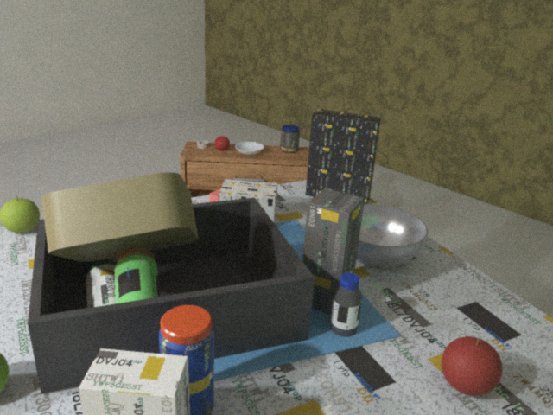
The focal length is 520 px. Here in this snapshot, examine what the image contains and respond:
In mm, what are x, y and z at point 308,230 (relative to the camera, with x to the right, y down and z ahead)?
(54, 38, 867)

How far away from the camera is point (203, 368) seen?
0.653 meters

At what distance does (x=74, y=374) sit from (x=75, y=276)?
0.938 ft

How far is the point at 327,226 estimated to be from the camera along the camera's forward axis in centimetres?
84.7

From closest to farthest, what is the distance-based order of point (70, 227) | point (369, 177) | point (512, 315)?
point (70, 227), point (512, 315), point (369, 177)

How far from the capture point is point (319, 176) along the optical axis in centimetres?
133.6

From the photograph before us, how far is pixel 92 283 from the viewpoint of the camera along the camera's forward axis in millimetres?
858

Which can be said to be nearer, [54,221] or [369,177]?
[54,221]

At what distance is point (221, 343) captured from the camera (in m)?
0.790

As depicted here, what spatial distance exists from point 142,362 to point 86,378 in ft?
0.190

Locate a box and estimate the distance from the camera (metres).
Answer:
[342, 153], 1.291 metres

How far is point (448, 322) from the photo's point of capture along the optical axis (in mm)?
912

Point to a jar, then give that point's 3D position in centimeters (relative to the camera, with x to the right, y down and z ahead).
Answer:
(195, 343), at (-9.8, 16.5, 63.4)

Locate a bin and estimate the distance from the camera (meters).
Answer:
[119, 217], 0.743 meters

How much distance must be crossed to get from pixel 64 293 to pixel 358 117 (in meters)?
0.769

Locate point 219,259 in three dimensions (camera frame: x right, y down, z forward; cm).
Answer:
(-11.4, 10.5, 105.0)

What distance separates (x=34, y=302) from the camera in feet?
2.320

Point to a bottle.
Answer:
[346,306]

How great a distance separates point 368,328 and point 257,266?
0.849 feet

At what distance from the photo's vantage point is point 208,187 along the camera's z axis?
2.117m

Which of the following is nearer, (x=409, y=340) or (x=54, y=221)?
(x=54, y=221)
